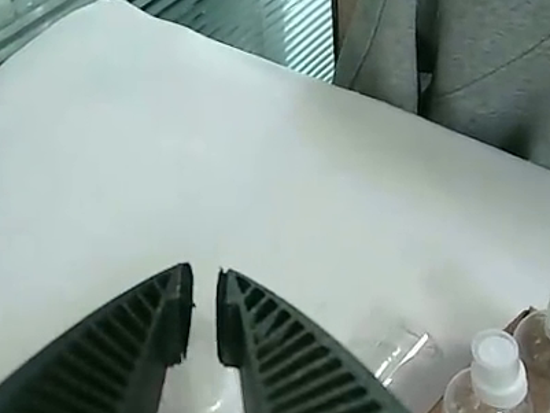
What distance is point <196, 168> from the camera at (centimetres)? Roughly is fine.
54 centimetres
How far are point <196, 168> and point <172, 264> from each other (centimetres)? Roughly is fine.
10 centimetres
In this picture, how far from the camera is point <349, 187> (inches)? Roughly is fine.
20 inches
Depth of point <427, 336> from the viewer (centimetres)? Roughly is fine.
42 centimetres
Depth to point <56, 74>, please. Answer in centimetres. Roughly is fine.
64 centimetres
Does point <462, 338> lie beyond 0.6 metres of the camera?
no
